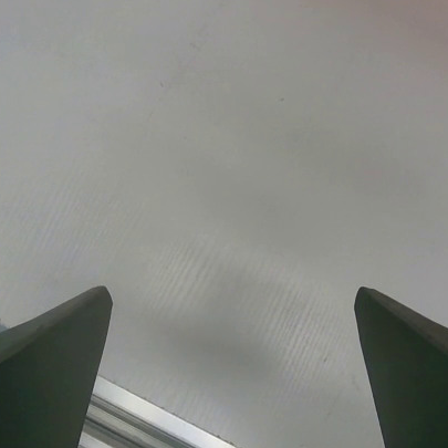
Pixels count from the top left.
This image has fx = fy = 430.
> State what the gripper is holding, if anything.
Nothing
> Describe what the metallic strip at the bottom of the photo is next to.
The metallic strip runs along the edge of the pale grey surface.
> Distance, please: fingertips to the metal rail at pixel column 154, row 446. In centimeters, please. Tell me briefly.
roughly 21.6 cm
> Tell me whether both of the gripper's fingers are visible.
Yes, both of the gripper's fingers are visible.
